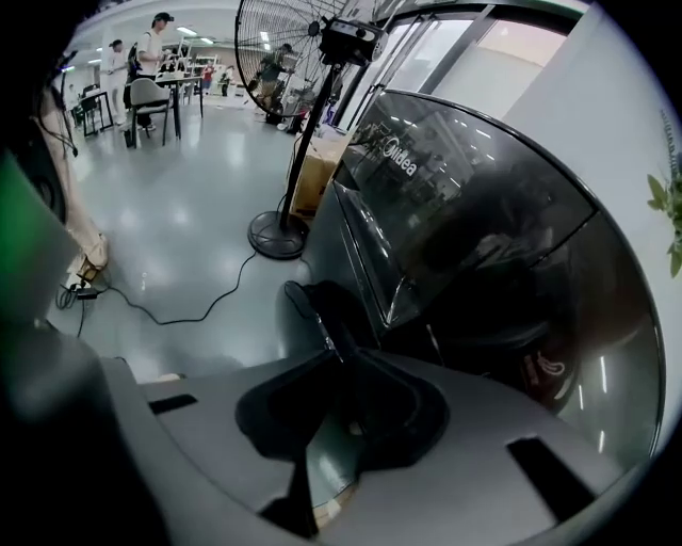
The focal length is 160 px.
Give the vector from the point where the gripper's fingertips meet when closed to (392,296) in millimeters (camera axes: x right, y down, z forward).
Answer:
(42, -35, 6)

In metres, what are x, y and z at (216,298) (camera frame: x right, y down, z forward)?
(-0.606, 0.125, 0.651)

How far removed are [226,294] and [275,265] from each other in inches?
12.15

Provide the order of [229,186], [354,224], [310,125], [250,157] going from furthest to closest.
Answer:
1. [250,157]
2. [229,186]
3. [310,125]
4. [354,224]

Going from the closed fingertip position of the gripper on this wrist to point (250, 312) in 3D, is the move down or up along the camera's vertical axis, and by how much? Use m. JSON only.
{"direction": "down", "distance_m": 0.143}

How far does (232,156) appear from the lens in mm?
1245

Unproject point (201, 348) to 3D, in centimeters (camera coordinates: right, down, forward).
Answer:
(-60.2, 32.4, 51.6)

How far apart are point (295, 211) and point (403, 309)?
1.174 metres

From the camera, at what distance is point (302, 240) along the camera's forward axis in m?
1.007

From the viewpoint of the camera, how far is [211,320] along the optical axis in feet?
1.943

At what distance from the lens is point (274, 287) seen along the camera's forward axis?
2.671 ft

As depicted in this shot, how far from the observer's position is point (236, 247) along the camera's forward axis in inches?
32.46

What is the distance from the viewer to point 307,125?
51.2 centimetres

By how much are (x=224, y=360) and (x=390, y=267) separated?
0.782 meters

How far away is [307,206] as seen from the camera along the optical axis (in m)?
1.103

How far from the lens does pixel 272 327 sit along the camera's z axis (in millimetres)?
707

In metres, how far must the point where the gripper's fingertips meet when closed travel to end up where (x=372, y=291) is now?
0.051

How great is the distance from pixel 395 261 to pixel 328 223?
10.8 cm

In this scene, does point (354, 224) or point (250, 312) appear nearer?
point (354, 224)

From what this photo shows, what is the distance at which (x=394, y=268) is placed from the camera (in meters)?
0.114

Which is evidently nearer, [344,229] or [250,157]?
[344,229]

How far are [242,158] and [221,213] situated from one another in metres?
0.897

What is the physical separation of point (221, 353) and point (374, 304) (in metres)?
0.762

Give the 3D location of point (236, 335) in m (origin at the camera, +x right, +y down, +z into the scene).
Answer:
(-0.479, 0.283, 0.614)

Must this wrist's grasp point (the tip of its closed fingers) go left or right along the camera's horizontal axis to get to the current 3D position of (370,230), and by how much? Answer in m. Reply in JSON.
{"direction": "right", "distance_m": 0.029}

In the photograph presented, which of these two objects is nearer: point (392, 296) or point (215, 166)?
point (392, 296)

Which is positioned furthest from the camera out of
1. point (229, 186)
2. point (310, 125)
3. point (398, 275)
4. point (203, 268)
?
point (229, 186)
